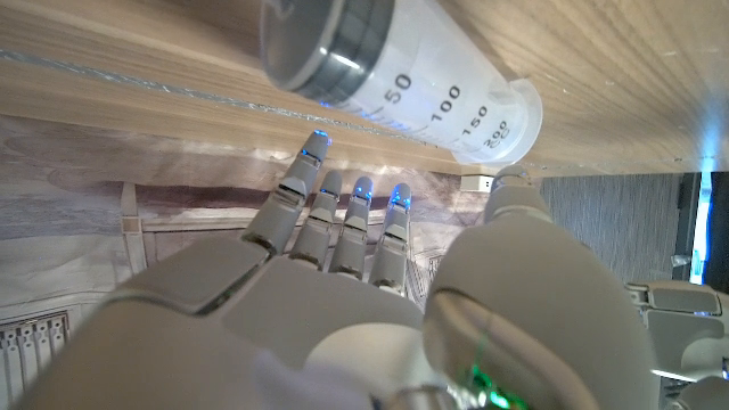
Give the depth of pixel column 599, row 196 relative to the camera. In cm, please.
152.5 centimetres

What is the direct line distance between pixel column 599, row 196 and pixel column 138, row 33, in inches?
80.6 inches

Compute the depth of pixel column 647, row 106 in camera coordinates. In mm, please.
209 millimetres

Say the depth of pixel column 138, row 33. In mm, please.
141 millimetres

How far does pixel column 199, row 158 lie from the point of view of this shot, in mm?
437 millimetres

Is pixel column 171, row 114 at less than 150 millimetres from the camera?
Nope

